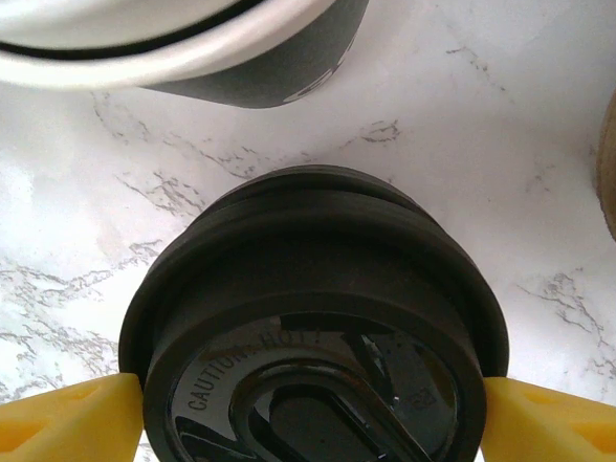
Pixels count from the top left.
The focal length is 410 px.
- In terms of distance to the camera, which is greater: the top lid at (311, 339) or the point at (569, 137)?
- The point at (569, 137).
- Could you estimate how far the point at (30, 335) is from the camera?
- 175 millimeters.
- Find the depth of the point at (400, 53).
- 144 millimeters.
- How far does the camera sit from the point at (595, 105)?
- 140 millimeters.
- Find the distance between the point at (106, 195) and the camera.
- 163 millimeters.
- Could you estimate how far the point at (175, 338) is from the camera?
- 73 millimeters.
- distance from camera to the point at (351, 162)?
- 151 millimeters.
